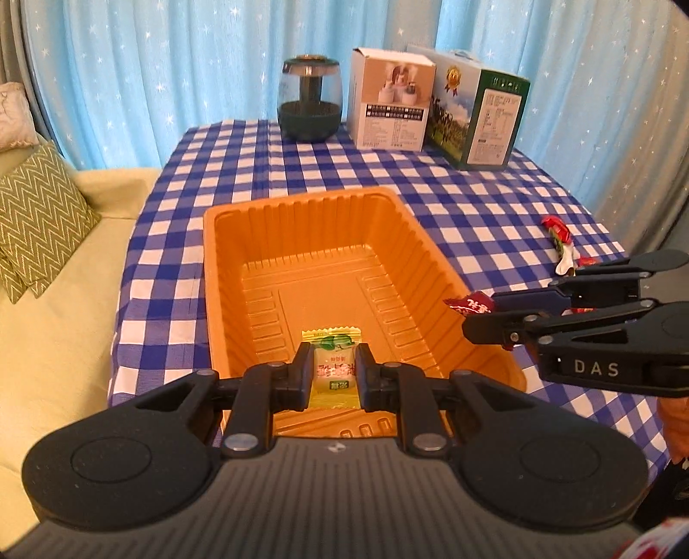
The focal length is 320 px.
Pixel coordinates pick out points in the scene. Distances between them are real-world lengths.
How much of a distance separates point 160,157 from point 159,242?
2.526 feet

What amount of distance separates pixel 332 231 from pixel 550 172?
0.923 metres

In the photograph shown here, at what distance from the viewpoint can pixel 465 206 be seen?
0.466 m

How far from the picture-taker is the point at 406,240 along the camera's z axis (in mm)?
329

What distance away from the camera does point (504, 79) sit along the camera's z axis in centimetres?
42.4

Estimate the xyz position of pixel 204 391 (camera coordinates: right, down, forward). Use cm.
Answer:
(-3.7, 3.3, 8.1)

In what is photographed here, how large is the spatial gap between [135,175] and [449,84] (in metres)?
0.925

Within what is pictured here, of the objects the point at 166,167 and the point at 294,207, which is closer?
the point at 294,207

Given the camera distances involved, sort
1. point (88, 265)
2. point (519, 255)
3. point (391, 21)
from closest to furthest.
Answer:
point (519, 255) < point (391, 21) < point (88, 265)

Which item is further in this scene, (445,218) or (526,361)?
(445,218)

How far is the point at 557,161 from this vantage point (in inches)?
32.79

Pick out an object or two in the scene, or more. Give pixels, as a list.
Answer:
- orange tray [224,257]
- glass jar [310,100]

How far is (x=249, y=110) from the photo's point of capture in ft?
2.715

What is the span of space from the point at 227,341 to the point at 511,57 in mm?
916

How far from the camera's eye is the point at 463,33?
0.623m

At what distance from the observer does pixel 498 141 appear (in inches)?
20.51

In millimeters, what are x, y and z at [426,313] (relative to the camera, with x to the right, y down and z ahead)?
(87, 40, 301)

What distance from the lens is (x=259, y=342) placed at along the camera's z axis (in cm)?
28.8
